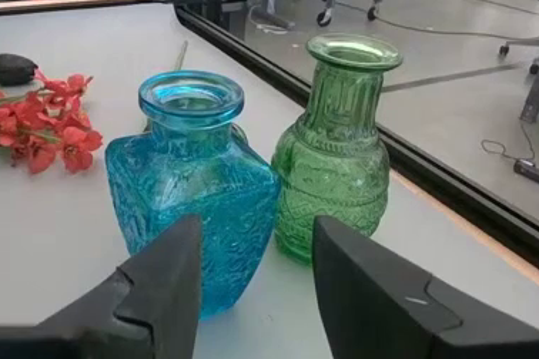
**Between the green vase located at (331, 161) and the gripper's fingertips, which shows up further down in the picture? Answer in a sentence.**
In the picture, the gripper's fingertips appear further down.

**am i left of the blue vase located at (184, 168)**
No.

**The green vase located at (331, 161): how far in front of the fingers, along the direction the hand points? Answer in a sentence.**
That'd be 14 centimeters.

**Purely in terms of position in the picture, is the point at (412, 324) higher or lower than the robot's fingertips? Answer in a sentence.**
The point at (412, 324) is lower in the picture.

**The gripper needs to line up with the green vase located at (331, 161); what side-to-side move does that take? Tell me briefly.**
About 5 centimeters to the right.

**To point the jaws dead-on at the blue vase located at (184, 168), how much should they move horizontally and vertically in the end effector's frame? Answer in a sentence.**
Shift 2 centimeters to the left and 2 centimeters down.

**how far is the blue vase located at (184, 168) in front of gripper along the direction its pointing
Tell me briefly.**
About 9 centimeters along the axis.

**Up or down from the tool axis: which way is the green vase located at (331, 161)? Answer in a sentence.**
Move down.

